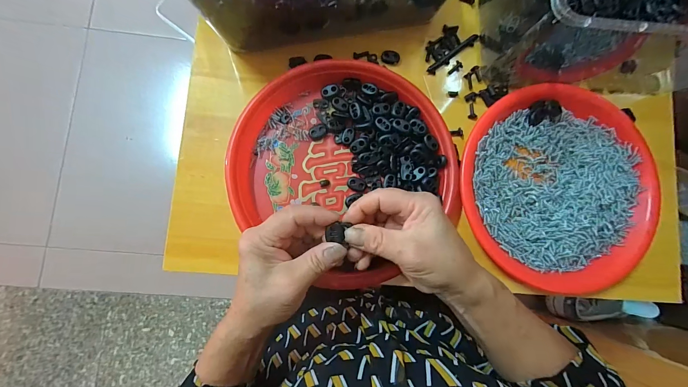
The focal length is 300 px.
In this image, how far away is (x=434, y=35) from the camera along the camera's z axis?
0.38m

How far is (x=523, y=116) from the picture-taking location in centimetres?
35.6

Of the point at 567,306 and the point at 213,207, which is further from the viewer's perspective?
the point at 567,306

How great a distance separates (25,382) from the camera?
75.5 cm

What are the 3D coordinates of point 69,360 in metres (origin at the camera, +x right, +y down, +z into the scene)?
(-0.698, 0.424, 0.771)

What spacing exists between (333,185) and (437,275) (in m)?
0.16

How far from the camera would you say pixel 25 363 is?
0.76 m

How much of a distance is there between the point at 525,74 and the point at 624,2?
4.65 inches

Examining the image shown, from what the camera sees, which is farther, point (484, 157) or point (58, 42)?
point (58, 42)

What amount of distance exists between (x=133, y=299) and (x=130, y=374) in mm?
186

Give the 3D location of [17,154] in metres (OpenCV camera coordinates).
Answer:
(-1.526, -0.181, 1.420)

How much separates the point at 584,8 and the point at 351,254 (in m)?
0.36

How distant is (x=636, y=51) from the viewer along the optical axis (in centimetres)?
35.3

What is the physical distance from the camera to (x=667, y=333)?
828 millimetres

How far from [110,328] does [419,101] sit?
934 millimetres

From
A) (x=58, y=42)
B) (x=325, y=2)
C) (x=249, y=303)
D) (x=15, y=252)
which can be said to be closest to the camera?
(x=249, y=303)

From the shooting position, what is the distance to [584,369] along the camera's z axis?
0.848 feet

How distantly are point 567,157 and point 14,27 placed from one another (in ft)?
7.17

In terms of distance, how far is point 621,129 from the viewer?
35.9 centimetres

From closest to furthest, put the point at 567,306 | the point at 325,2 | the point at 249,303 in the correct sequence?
1. the point at 249,303
2. the point at 325,2
3. the point at 567,306

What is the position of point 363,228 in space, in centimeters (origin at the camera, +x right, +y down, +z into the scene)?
(1.6, 2.9, 24.6)

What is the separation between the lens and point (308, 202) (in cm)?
33.6
